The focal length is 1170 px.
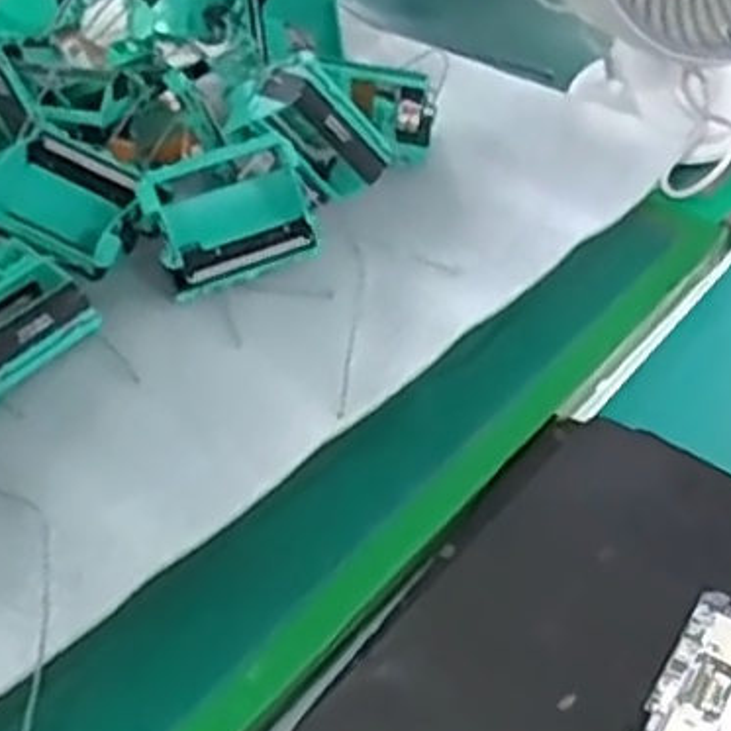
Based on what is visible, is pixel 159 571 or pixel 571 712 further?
pixel 159 571

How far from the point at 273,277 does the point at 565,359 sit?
0.140 m

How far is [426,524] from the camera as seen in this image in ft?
1.482

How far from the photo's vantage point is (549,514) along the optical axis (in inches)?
16.65

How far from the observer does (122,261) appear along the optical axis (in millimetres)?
558

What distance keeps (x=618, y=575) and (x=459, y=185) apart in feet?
0.832

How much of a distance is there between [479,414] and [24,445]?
0.598ft

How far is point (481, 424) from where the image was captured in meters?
0.486

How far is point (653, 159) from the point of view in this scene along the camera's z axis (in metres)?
0.595

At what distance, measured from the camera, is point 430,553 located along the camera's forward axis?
443 mm

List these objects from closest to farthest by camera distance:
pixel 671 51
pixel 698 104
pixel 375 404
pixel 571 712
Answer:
pixel 571 712 < pixel 375 404 < pixel 671 51 < pixel 698 104

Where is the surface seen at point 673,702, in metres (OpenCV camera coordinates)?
(0.096, 0.105, 0.360)

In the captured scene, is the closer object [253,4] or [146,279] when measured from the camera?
[146,279]

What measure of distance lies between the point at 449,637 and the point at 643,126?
1.067ft

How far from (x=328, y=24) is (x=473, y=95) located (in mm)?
106

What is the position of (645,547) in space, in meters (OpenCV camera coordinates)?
(0.098, 0.064, 0.405)

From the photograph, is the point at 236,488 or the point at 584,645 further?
the point at 236,488

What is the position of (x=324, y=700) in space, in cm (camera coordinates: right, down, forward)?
(-1.2, 10.7, 38.5)

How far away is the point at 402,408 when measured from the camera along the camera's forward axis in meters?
0.485

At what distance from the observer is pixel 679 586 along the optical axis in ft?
1.285

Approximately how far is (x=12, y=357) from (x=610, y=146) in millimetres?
311

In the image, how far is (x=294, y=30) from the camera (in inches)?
27.84

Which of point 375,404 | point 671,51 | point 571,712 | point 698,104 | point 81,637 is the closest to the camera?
point 571,712
